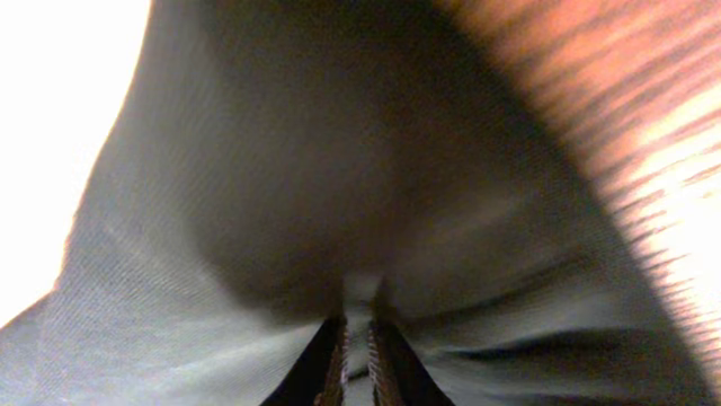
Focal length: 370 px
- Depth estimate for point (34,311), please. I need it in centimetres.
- 15.0 centimetres.
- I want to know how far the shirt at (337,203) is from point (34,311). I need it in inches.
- 5.9 inches.
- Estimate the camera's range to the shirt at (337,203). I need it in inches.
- 3.4 inches.
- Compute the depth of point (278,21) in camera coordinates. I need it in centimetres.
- 6.6 centimetres.
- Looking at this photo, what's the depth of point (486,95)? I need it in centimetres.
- 6.5 centimetres.
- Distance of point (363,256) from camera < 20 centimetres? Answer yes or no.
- Yes.
